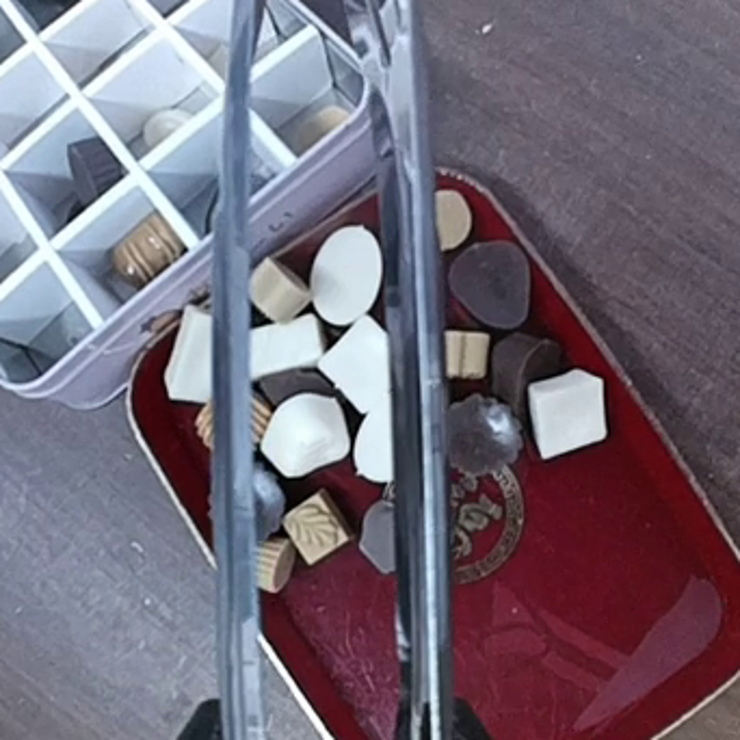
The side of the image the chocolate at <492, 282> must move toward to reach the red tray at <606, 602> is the right.
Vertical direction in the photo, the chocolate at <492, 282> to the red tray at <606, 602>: down.
